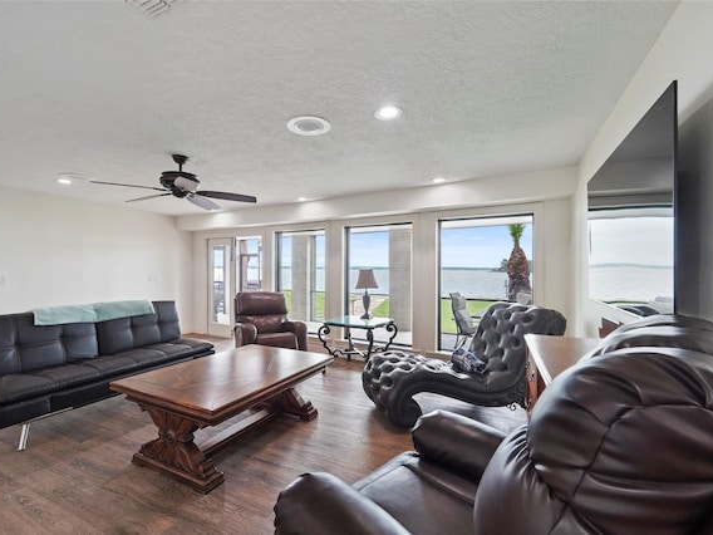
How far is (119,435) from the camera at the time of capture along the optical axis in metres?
2.58

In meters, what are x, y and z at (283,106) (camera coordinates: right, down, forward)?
(-0.51, -1.11, 2.26)

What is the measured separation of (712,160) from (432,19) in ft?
3.94

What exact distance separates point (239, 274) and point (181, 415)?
16.4 ft

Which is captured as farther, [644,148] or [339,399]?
[339,399]

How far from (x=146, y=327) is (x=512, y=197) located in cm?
457

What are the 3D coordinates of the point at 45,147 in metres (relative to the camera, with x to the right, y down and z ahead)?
(-2.84, -1.10, 2.93)

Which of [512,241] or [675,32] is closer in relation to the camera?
[675,32]

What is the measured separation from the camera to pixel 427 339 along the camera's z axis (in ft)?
15.8

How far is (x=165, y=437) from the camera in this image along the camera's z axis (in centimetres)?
215

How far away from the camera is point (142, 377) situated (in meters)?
2.45

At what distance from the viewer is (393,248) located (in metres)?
5.31

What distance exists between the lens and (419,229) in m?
4.87

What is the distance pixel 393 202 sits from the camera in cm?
477

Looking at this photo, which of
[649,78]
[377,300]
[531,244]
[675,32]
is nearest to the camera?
[675,32]

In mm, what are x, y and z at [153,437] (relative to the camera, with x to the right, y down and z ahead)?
(-1610, 1347, 2571)

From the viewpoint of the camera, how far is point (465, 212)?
4.56 metres

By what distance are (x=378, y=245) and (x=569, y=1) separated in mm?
4129

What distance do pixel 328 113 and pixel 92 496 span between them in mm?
2810

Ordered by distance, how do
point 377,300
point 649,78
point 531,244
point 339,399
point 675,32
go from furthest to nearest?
1. point 377,300
2. point 531,244
3. point 339,399
4. point 649,78
5. point 675,32

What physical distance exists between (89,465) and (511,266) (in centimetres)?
469

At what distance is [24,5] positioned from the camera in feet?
4.43

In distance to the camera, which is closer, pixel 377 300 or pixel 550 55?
pixel 550 55
